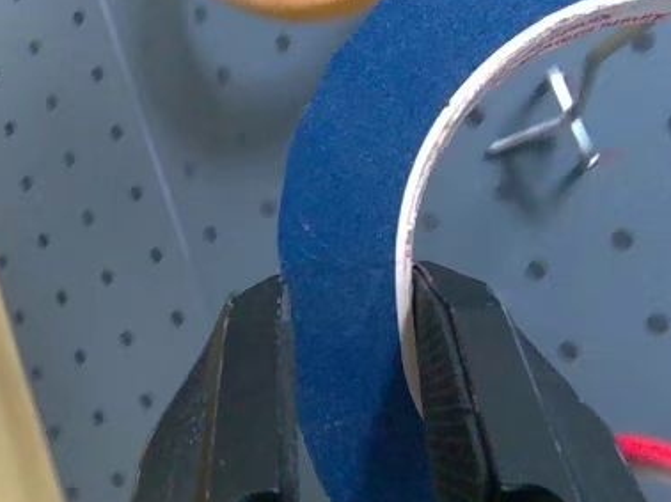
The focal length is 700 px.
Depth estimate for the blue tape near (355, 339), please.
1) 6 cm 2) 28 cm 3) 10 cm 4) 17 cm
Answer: 3
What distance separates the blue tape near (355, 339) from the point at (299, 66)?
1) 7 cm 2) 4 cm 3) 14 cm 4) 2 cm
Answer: 3
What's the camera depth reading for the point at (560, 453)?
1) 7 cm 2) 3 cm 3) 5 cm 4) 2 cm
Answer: 1
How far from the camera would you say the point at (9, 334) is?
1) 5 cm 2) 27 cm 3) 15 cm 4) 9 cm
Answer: 2
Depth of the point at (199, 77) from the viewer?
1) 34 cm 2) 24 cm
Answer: 2
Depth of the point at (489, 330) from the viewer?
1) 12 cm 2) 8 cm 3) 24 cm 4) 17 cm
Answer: 2
